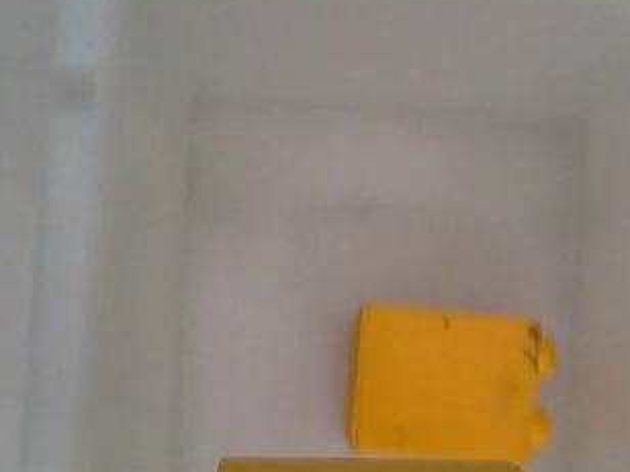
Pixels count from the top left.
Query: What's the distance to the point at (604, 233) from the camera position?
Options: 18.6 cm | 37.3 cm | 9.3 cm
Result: 18.6 cm
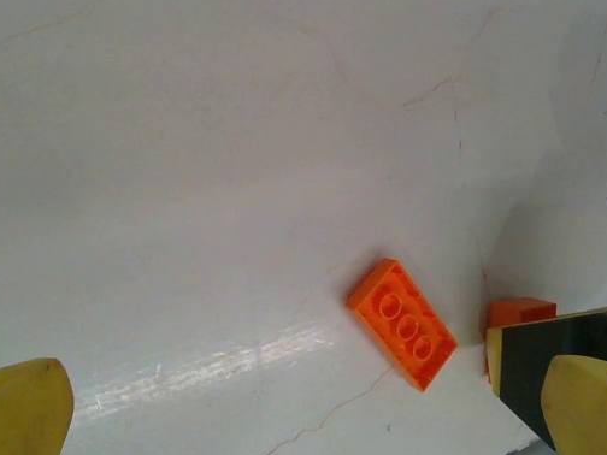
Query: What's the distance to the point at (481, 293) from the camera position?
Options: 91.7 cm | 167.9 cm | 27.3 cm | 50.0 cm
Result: 27.3 cm
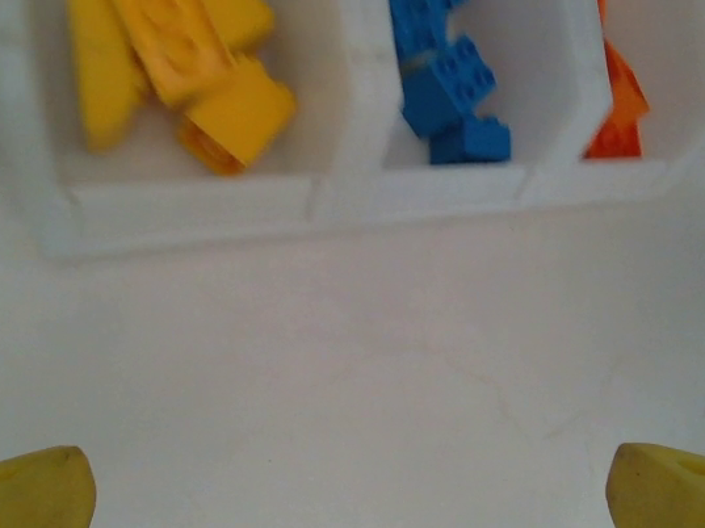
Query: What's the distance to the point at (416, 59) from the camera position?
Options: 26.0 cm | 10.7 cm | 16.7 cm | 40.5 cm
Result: 26.0 cm
